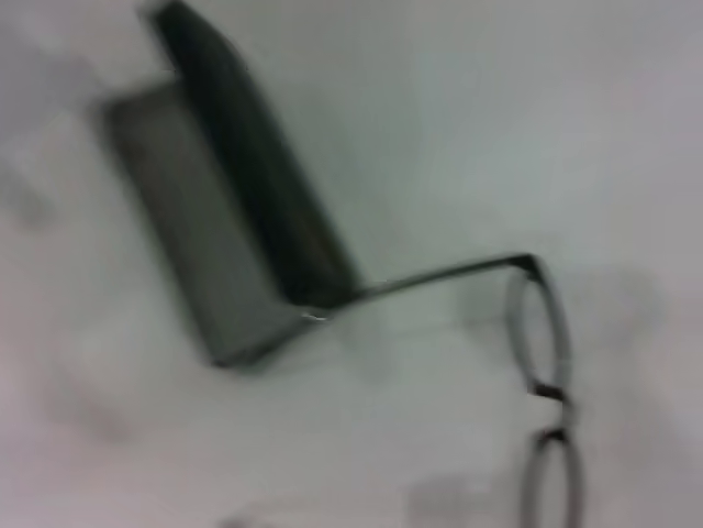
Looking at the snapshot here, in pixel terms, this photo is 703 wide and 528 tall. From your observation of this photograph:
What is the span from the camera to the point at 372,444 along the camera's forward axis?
1.155ft

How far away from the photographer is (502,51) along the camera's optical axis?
422mm

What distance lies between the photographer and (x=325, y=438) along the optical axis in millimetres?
353

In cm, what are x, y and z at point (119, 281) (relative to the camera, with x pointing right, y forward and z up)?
(-13.6, 38.0, -0.9)

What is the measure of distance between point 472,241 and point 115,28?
0.262 metres

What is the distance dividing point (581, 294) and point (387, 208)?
0.121 meters

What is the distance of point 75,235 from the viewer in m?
0.387

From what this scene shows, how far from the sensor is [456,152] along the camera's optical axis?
0.404 metres

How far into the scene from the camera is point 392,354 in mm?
365

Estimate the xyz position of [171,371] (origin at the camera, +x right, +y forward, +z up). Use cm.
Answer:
(-10.2, 36.6, -5.8)

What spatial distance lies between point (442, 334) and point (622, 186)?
5.52 inches

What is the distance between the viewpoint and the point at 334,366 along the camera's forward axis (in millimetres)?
362

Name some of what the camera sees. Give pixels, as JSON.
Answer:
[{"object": "case", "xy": [220, 231]}, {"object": "glasses", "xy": [543, 363]}]

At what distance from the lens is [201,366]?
366mm

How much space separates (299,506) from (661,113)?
309mm
